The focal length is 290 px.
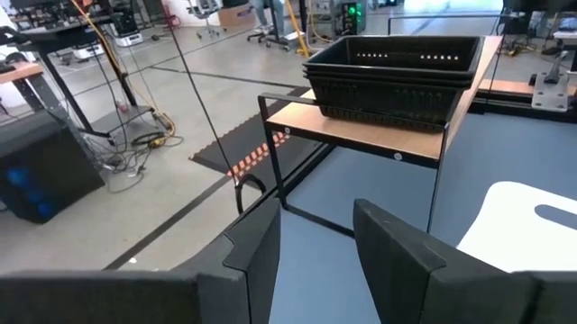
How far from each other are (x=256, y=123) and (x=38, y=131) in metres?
1.531

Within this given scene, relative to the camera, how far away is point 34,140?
176.7 cm

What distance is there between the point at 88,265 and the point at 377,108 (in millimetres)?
1834

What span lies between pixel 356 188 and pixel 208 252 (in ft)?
1.344

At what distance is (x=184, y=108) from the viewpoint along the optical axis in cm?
323.9

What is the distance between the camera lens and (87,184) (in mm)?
2085

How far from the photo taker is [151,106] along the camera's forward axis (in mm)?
3133

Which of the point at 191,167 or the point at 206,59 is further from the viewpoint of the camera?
the point at 206,59

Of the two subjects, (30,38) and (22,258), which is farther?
(30,38)

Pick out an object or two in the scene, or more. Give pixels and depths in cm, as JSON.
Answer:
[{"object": "shelf", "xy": [379, 133], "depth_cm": 28.9}]

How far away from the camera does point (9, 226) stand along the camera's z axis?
193.3 centimetres

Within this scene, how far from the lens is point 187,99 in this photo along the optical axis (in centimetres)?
343.2

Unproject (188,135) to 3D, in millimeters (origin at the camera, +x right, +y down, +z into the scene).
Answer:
(-938, -272, 2677)

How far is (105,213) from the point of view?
190.0 cm

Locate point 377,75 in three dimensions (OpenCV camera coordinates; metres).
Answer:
(0.073, -0.076, 0.245)

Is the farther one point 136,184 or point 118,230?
point 136,184

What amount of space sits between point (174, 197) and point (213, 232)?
0.492m

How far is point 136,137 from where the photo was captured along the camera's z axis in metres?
2.752
